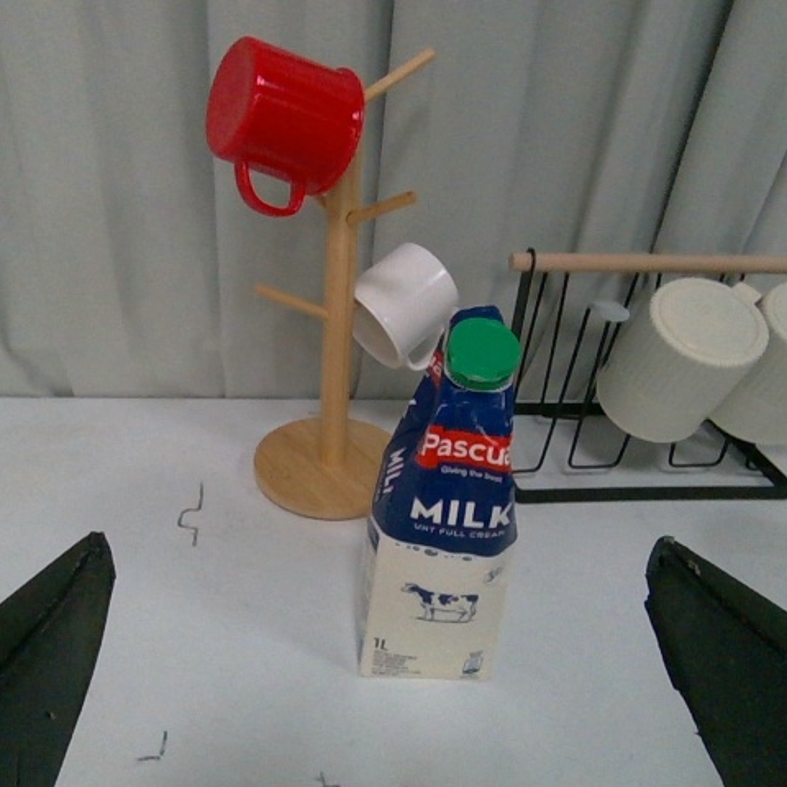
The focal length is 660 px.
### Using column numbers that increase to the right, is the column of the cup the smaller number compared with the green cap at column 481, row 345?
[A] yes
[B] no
[A] yes

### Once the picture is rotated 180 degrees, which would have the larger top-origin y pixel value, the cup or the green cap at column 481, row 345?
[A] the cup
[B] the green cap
[A] the cup

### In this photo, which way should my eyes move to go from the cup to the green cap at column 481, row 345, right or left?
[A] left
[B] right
[B] right

